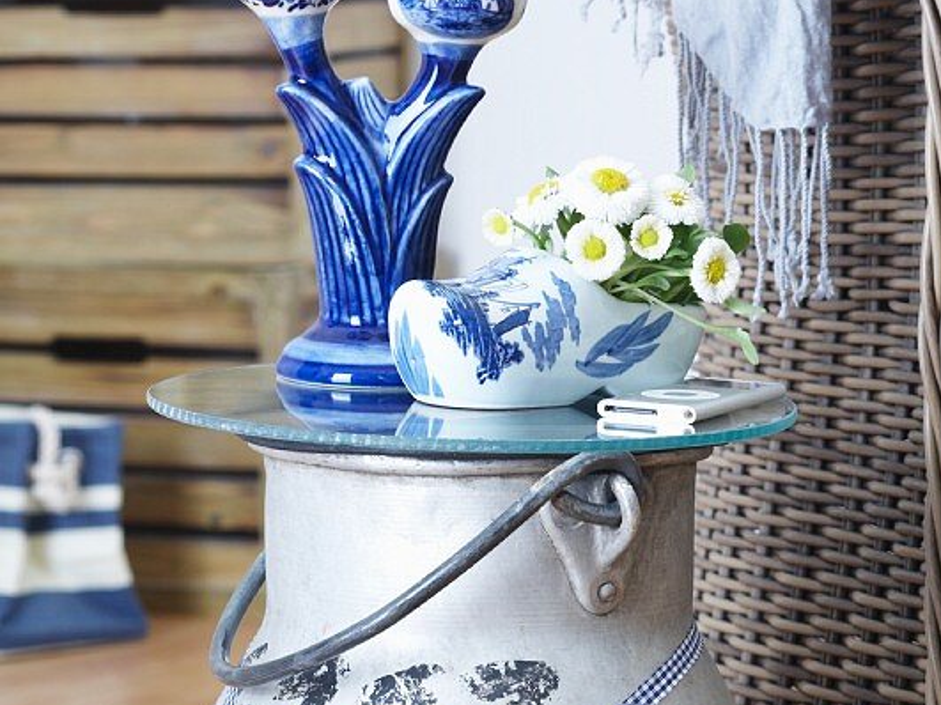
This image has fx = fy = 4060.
Is the delft ceramic clog small enough across to fit a 0.4 feet opening?
Answer: yes
Estimate how far from the lens the delft candle holder is. No need to be exact.
Answer: roughly 7 feet
The round glass tray — how long is it? No need to be exact.
Answer: roughly 1 foot
